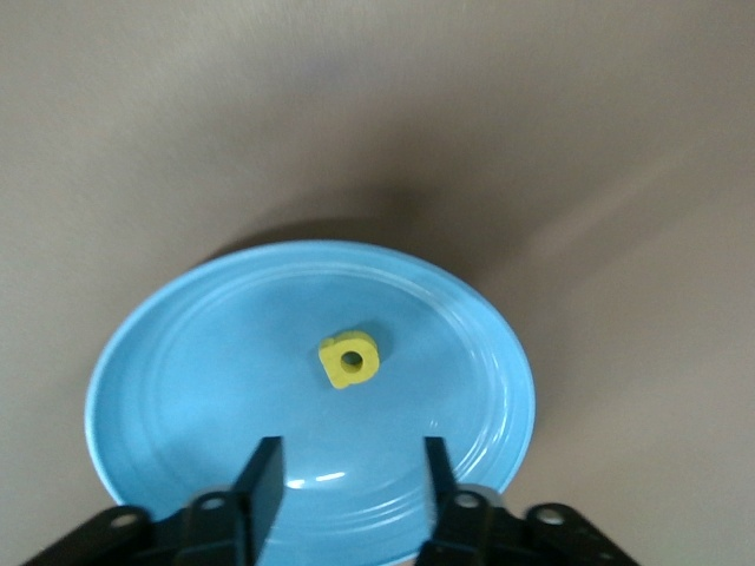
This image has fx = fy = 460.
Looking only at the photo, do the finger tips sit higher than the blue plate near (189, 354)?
no
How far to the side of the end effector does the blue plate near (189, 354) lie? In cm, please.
left: 7.2 centimeters
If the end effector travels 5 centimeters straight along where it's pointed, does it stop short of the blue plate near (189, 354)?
no
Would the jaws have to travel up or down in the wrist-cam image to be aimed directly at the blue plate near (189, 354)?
up
